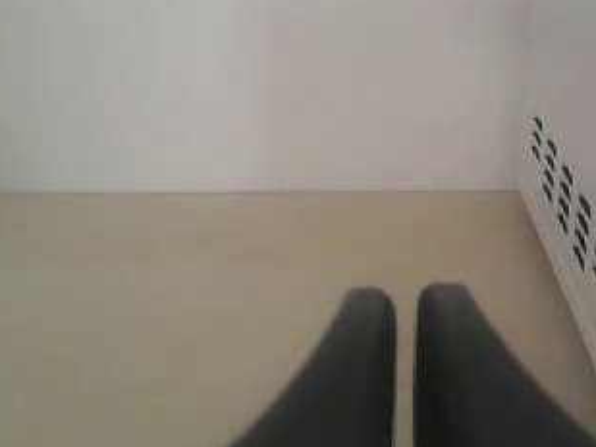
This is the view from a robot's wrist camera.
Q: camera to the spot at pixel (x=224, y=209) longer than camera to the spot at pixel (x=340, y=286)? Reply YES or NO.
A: YES
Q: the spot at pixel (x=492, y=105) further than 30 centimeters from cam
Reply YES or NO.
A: YES
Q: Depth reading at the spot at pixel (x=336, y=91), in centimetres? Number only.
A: 65.3
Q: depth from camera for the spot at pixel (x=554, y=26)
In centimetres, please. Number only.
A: 55.2
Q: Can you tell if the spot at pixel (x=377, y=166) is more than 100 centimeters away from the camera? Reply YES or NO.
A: NO
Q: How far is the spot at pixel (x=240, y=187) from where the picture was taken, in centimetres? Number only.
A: 69.3
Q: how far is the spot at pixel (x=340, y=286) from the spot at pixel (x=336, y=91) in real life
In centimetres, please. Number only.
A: 14.6
